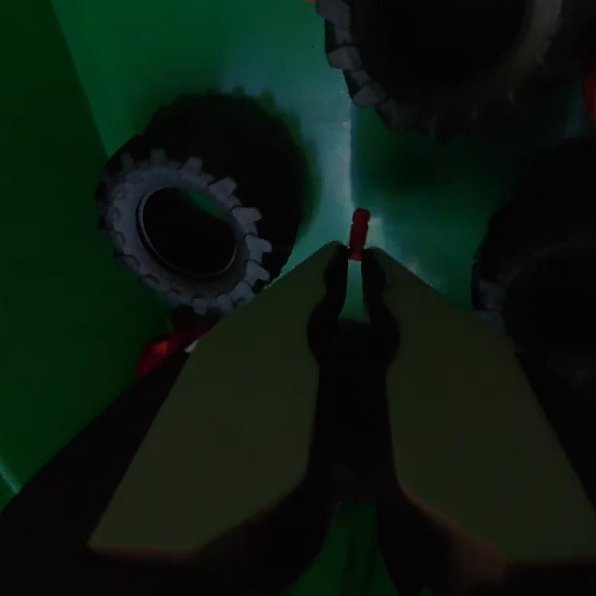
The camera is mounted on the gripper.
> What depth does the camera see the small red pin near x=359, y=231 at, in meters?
0.14 m
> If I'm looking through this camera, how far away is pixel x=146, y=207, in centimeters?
16 cm
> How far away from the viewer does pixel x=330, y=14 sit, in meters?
0.11 m
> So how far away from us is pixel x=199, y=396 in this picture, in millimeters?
89 mm
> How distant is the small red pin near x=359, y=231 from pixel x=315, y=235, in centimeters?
3 cm
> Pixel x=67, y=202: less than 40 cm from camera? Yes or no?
Yes
